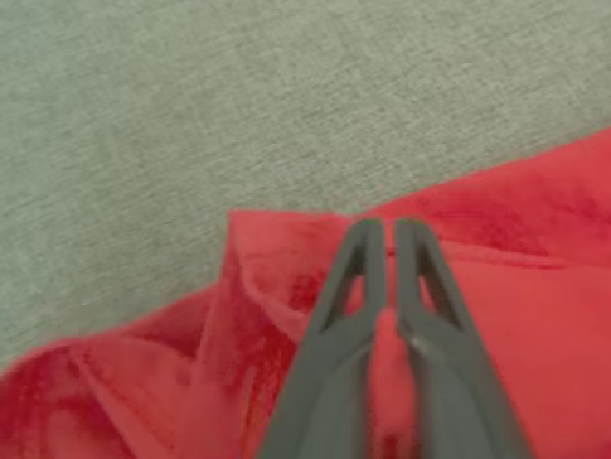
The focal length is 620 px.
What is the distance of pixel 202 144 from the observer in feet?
0.490

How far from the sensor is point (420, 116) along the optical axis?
15.5cm

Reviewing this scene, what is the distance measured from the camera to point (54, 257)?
0.455ft

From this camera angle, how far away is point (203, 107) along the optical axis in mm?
153

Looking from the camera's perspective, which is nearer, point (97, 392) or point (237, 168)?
point (97, 392)

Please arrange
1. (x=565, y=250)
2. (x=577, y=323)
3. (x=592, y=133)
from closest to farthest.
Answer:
(x=577, y=323), (x=565, y=250), (x=592, y=133)

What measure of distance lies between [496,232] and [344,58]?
0.062 meters

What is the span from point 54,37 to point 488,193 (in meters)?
0.114

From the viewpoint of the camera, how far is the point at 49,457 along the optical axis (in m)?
0.123

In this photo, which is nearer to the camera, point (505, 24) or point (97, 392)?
point (97, 392)

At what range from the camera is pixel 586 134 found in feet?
0.514

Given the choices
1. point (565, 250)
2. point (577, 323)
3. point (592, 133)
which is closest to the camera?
point (577, 323)

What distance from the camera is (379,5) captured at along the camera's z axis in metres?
0.166

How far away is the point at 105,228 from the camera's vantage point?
14.1 centimetres

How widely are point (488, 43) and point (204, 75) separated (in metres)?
0.077

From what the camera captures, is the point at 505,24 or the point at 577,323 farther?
the point at 505,24

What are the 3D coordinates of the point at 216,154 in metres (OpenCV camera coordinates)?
(-0.021, -0.018, 0.149)

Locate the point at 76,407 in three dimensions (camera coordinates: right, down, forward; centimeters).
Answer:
(-4.4, 3.4, 12.3)

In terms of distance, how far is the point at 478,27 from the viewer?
0.166 m

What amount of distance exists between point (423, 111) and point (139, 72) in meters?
0.072

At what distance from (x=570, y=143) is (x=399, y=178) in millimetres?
42

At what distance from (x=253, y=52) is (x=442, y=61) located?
5.0cm

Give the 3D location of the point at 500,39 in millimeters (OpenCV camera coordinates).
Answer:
(55, -53, 165)
